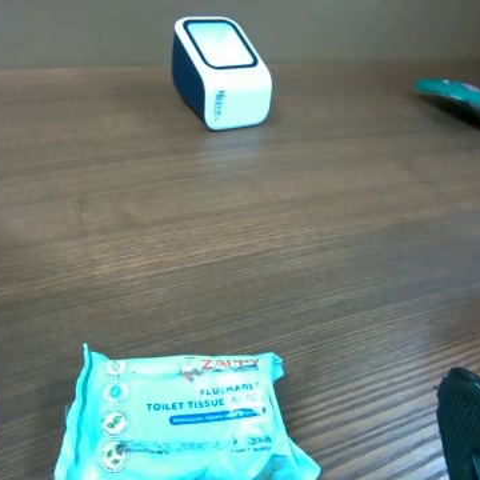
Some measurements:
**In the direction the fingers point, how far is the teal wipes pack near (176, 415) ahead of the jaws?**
8.7 cm

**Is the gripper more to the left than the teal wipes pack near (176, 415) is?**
no

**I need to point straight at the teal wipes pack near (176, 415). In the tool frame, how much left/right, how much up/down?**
2.0 cm to the left, then 10.4 cm down

